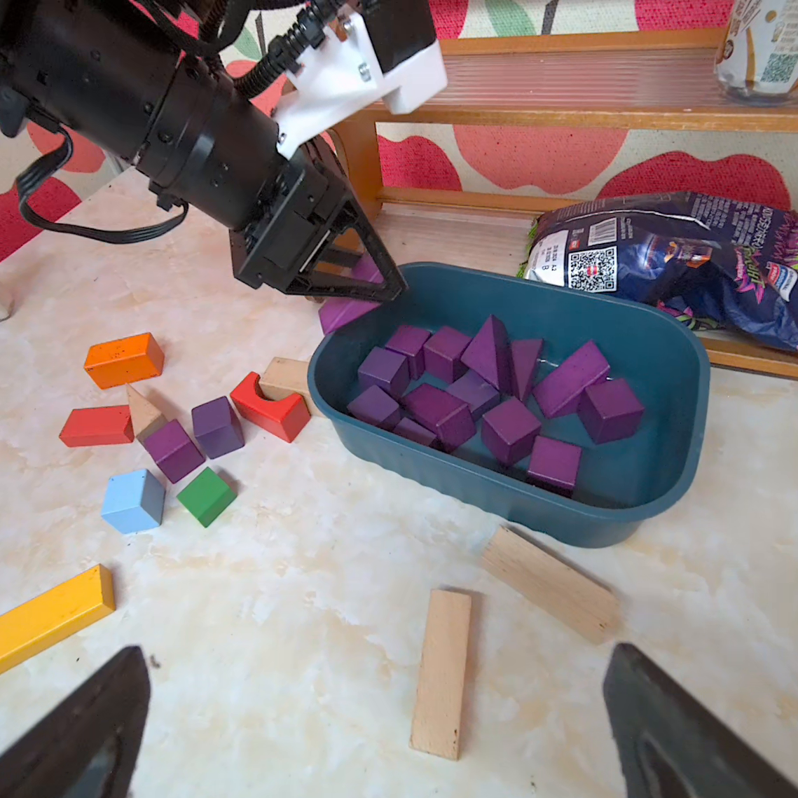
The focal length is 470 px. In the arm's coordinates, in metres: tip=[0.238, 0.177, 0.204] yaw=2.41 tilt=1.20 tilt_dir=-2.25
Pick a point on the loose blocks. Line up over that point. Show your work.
Loose blocks: at (132, 503)
Going straight down, the gripper lands at: (429, 784)
Gap right in the image ≈ -0.195 m
Gap up in the image ≈ 0.146 m
Image right, in the arm's axes = (cos(yaw), sin(yaw)) = (cos(2.41), sin(2.41)) = (-0.744, 0.668)
Image up, in the arm's axes = (-sin(yaw), cos(yaw)) = (-0.668, -0.744)
Move = gap right · image right + gap up · image up = -0.195 · (-0.744, 0.668) + 0.146 · (-0.668, -0.744) = (0.048, -0.239) m
Goal = tip + move = (0.238, 0.177) + (0.048, -0.239) = (0.286, -0.062) m
Distance to move = √(0.048² + (-0.239)²) = 0.244 m
Lined up already (within 0.02 m)? 0.244 ≥ 0.02, so no
